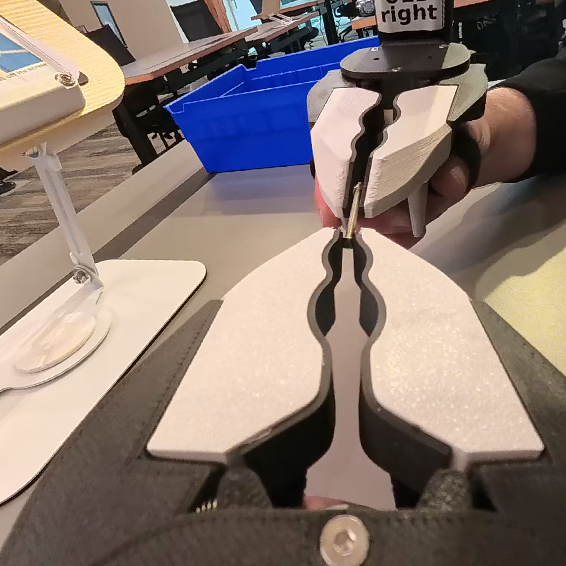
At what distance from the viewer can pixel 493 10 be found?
1326 millimetres

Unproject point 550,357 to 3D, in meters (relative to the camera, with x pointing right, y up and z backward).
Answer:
(0.151, -0.042, -0.201)

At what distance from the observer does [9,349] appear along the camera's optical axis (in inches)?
15.26

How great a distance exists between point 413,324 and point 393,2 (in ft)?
0.697

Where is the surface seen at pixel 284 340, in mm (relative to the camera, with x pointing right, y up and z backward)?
(2, -12, -85)

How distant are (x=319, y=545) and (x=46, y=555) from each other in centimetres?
3.5

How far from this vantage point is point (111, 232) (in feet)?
1.775

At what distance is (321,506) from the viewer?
192 millimetres

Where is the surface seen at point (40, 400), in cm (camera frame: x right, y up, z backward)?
(-16.5, -8.2, -32.1)

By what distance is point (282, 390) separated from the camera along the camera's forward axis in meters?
0.075

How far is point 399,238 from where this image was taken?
242 mm

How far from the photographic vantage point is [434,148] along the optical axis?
15.1 cm

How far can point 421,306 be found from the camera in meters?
0.088

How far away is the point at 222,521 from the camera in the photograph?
0.054 meters

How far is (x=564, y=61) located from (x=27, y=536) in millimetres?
426
